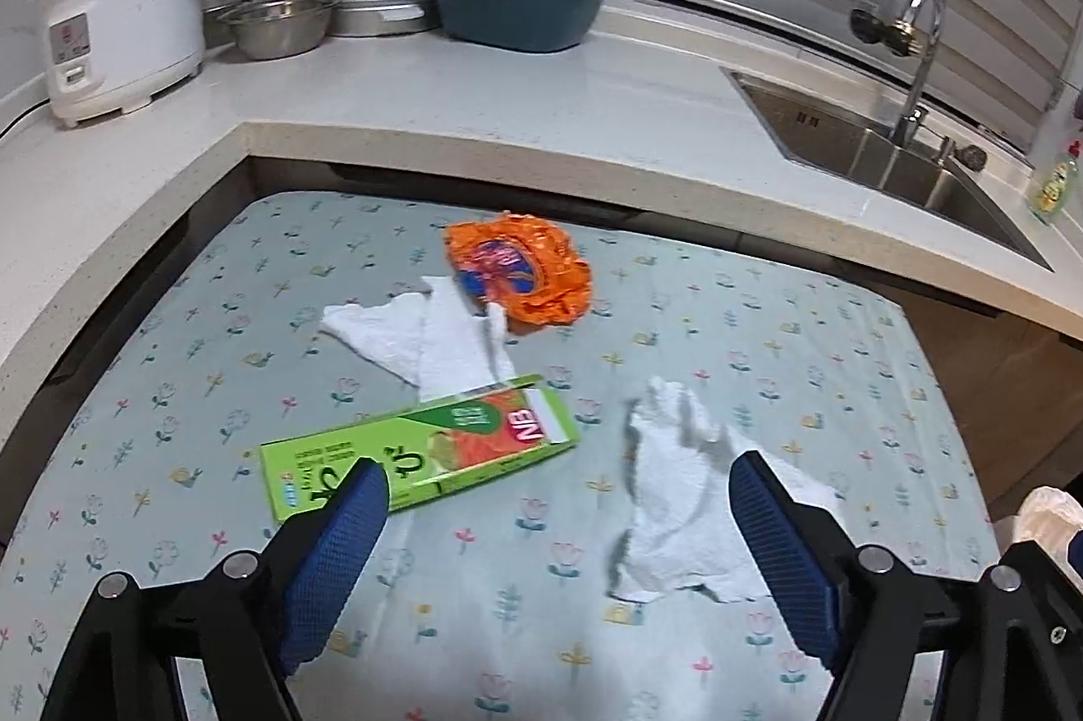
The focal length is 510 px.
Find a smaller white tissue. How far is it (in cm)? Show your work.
Location: (428, 340)
Edges: (365, 357), (505, 317)
Apparent size = sqrt((505 - 365)^2 + (357 - 317)^2) = 146 px
True size ≈ 9.4 cm
Depth = focal length * true size / apparent size = 510 * 9.4 / 146 = 32.8 cm
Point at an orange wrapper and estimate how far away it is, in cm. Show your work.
Location: (519, 263)
Edges: (457, 269), (589, 269)
Apparent size = 589 - 457 = 132 px
True size ≈ 9.8 cm
Depth = focal length * true size / apparent size = 510 * 9.8 / 132 = 37.9 cm
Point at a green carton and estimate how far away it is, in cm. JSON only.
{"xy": [451, 444], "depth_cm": 24.7}
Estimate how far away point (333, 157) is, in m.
0.424
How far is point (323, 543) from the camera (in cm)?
7.8
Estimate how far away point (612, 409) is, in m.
0.308
